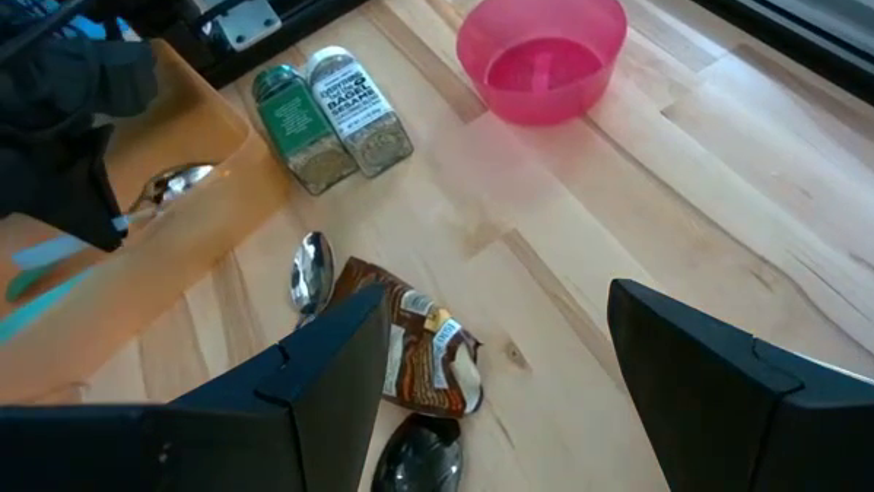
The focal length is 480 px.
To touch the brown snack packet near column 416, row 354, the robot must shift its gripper 0.037 m to the left, 0.100 m down and 0.122 m forward.
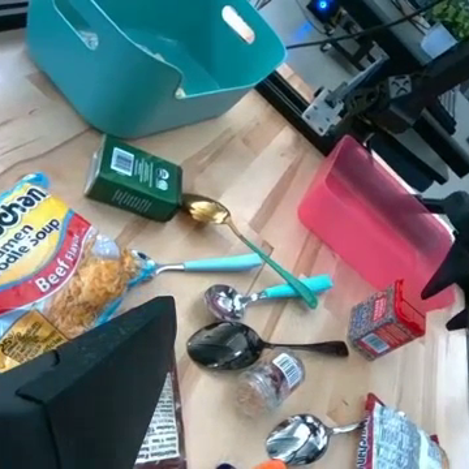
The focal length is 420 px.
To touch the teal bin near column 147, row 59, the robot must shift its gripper 0.127 m to the left, 0.076 m up and 0.284 m forward.
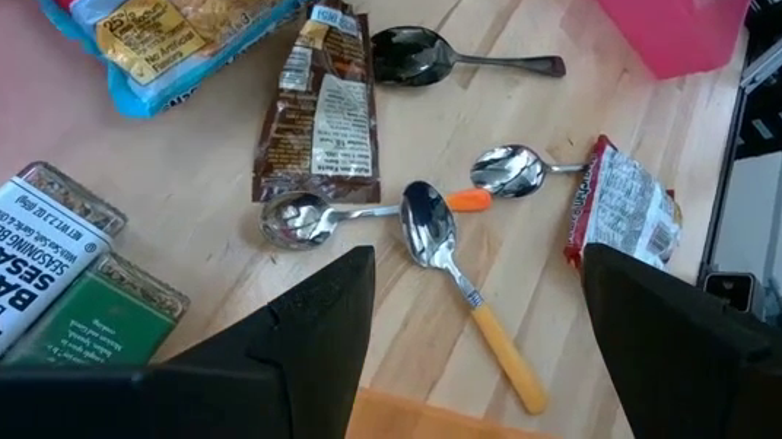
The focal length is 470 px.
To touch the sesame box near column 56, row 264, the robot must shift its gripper 0.161 m to the left, 0.038 m down and 0.064 m forward.
